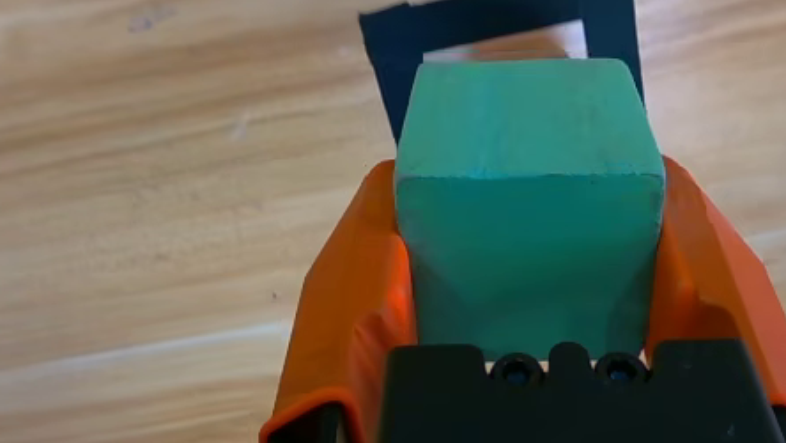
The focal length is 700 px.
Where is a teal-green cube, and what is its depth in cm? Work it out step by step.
Pixel: (528, 183)
Opposite edges: (397, 210), (663, 205)
Span in the image = sqrt((663 - 397)**2 + (210 - 205)**2) = 266 px
Physical span ~ 4.4 cm
Depth = focal length * physical span / span in the image = 700 * 4.4 / 266 = 11.6 cm
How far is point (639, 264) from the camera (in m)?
0.12
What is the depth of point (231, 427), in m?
0.34
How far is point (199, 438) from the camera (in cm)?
34.8
